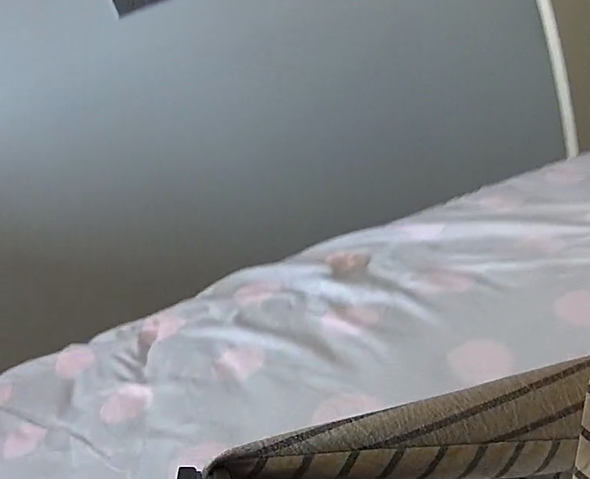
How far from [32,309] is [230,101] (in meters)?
0.844

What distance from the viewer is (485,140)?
5.644ft

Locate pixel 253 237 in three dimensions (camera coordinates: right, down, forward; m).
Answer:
(-0.119, -0.007, 1.656)

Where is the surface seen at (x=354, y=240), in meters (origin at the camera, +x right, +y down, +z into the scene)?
(0.096, 0.000, 0.900)

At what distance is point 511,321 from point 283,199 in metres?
1.100

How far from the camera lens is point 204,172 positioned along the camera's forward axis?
1.580 m

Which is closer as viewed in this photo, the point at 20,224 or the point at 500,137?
the point at 20,224

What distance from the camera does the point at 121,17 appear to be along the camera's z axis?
1.414 m

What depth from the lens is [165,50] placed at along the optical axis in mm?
1473

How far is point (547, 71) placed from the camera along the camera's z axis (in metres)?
1.673

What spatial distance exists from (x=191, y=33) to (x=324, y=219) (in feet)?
2.177

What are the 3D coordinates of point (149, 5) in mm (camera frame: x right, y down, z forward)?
(-367, -657, 1427)

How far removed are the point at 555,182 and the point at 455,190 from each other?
2.808 feet

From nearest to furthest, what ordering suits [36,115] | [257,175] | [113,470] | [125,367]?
[113,470] → [125,367] → [36,115] → [257,175]

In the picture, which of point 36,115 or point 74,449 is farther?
point 36,115

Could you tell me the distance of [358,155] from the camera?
5.474 feet

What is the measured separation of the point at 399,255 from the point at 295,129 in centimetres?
87.7

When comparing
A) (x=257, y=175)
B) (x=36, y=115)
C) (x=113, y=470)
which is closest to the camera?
(x=113, y=470)

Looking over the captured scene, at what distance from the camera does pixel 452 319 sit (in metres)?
0.643

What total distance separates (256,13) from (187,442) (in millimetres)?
1278

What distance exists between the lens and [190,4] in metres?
1.458

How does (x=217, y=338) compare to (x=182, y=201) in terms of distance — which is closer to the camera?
(x=217, y=338)

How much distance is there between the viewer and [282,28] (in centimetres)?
153.4
